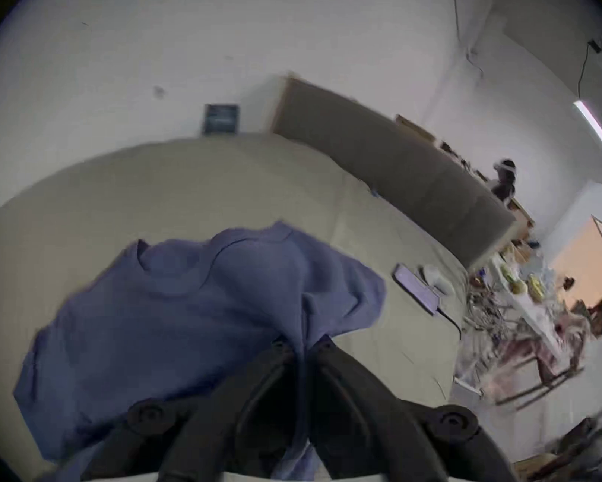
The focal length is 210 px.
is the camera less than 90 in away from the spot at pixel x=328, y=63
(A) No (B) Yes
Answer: (B) Yes
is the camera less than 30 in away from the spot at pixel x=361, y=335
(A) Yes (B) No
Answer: (A) Yes
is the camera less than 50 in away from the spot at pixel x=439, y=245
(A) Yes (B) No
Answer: (A) Yes
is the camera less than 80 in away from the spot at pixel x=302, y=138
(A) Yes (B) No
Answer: (A) Yes
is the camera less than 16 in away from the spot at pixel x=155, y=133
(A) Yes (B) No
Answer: (B) No
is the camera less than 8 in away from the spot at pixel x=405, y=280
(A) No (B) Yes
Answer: (A) No
